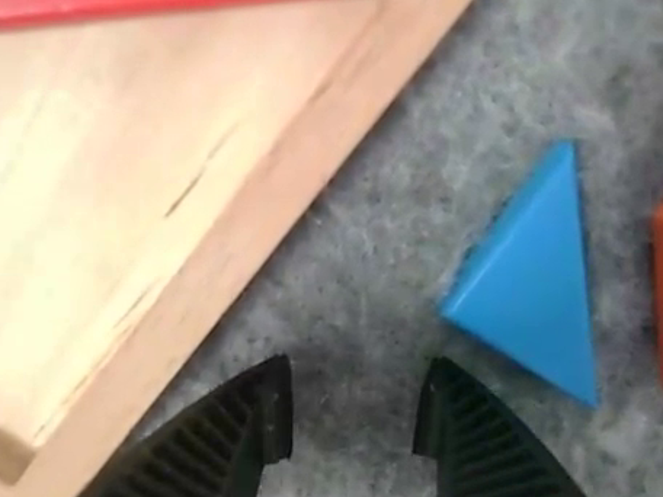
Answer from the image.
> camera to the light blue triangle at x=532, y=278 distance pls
Its depth is about 0.108 metres.
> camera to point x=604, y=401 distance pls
Its depth is about 0.123 metres.
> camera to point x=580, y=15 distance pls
Its depth is about 0.107 metres.
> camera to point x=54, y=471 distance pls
Its depth is about 0.111 metres.
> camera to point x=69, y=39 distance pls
Its depth is about 0.102 metres.
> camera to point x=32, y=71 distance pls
Its depth is about 0.103 metres.
